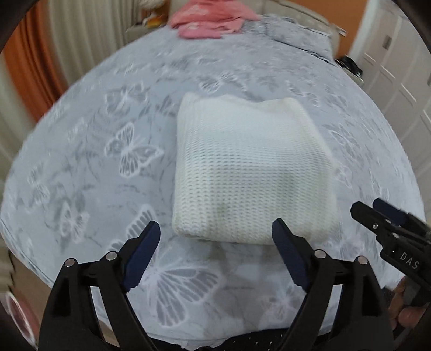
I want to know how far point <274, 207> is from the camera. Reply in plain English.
The distance between the camera and point <274, 207> comes out to 17.5 cm.
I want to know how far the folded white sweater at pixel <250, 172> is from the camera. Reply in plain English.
The distance between the camera and the folded white sweater at pixel <250, 172> comes out to 17.9 cm.
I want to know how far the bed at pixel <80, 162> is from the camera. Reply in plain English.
The distance between the camera and the bed at pixel <80, 162> comes out to 23.8 cm.
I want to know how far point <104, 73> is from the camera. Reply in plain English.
The distance between the camera and point <104, 73> comes out to 42.0 cm.
